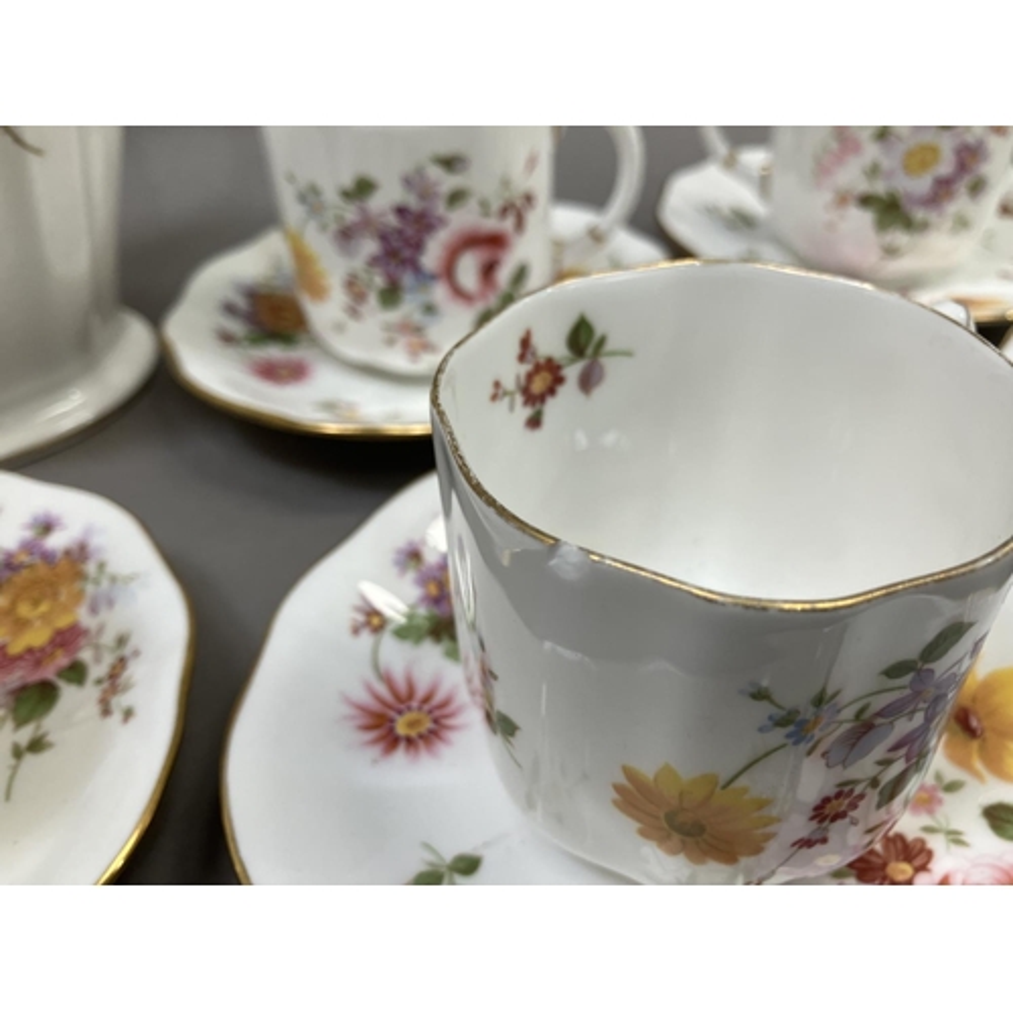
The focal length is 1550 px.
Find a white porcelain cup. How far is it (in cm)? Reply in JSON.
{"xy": [422, 227], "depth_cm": 38.1}
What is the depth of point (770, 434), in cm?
35.3
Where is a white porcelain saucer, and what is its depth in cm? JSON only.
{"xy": [288, 365], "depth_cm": 41.9}
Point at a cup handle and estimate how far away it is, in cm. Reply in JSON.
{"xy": [616, 199], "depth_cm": 42.5}
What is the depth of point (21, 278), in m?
0.37
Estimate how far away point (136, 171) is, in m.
0.52
